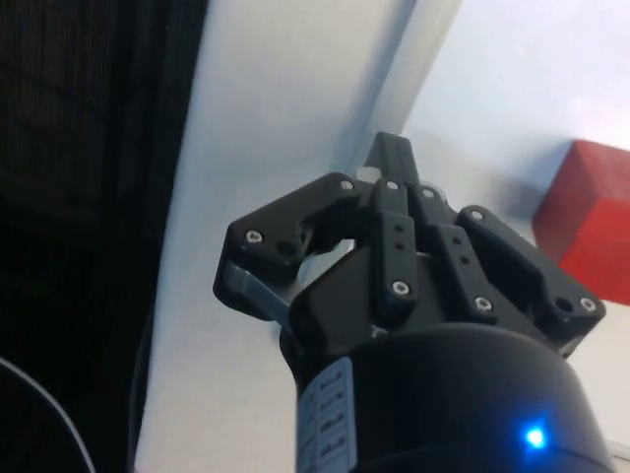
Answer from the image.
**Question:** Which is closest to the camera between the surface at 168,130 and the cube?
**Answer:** The cube.

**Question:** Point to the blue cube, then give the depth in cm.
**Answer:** I can't find the blue cube in this picture.

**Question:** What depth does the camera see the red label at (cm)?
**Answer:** I can't find the red label in this picture.

